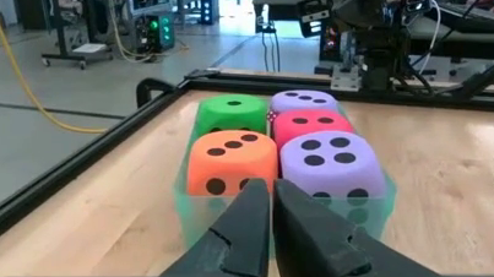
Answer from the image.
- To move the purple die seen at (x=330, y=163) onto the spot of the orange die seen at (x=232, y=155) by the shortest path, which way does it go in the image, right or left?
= left
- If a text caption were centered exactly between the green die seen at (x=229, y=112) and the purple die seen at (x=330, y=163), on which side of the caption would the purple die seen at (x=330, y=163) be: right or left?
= right
